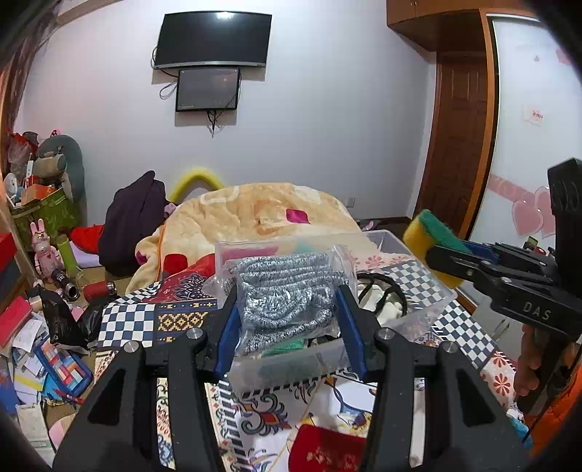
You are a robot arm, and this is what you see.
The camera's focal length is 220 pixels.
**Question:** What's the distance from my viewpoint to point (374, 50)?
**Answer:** 133.0cm

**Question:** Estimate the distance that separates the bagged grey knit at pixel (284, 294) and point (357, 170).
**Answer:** 191.7cm

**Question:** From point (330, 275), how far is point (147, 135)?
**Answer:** 155.8cm

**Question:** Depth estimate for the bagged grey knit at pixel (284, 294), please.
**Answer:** 12.5cm

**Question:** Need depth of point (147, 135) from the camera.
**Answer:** 114.8cm

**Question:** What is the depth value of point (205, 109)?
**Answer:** 117.2cm

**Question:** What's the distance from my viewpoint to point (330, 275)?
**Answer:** 13.5cm

